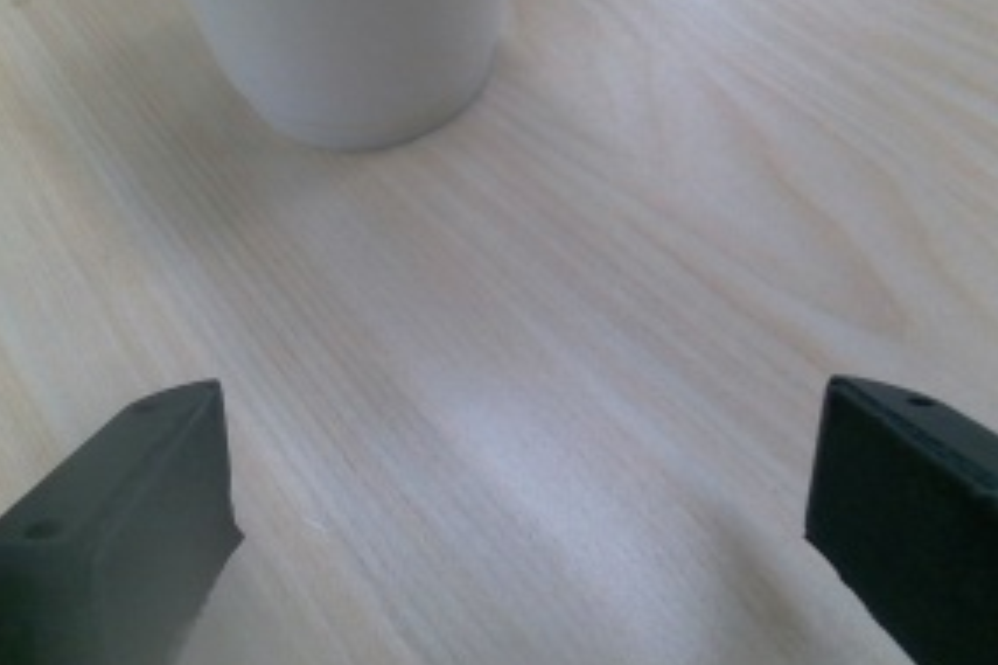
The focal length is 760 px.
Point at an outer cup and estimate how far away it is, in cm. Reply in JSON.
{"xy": [348, 33], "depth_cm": 13.8}
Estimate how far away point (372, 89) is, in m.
0.151
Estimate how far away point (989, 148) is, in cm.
15.5
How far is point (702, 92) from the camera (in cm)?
16.7
